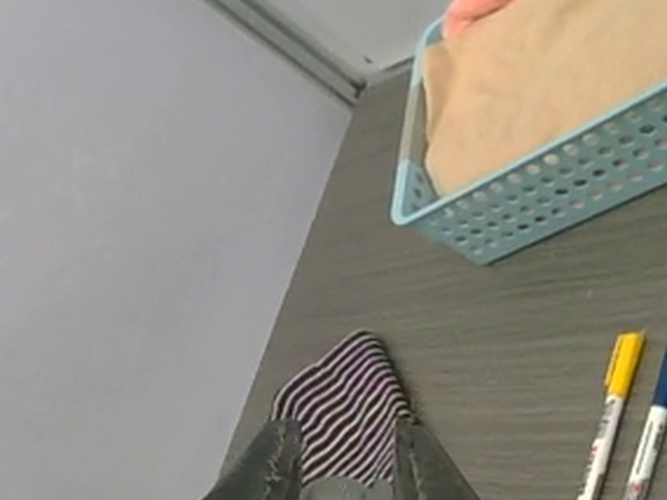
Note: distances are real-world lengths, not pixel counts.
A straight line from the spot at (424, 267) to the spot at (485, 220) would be 12.0 centimetres long.
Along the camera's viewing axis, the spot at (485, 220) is 63.9 centimetres out.
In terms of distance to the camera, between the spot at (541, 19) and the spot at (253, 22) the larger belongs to the spot at (253, 22).
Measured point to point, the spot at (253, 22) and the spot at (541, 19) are 40.6 centimetres apart.
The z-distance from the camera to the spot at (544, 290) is 62.9 centimetres.
